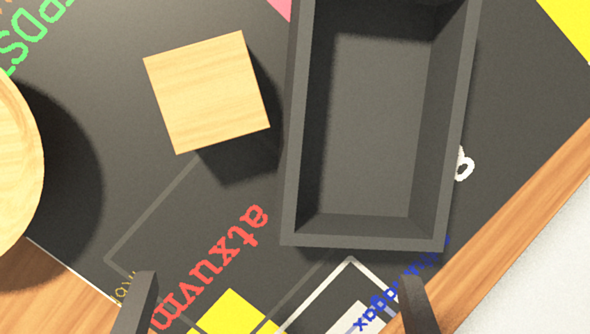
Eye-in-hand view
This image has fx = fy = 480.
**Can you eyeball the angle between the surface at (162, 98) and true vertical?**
90 deg

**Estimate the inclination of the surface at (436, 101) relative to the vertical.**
0 deg

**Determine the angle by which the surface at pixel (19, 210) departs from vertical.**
32 deg

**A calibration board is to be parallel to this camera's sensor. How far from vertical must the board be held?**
77 deg

